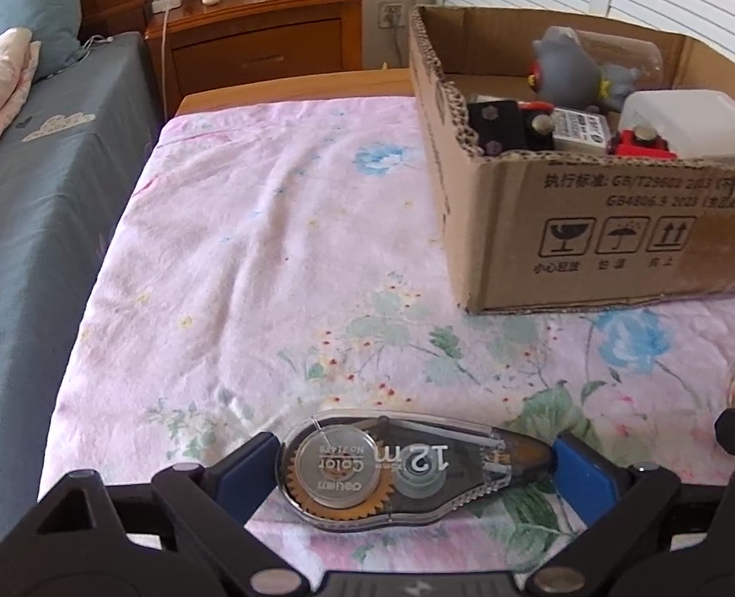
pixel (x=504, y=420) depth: 6.5 in
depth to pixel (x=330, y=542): 5.4 in
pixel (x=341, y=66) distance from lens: 40.4 in
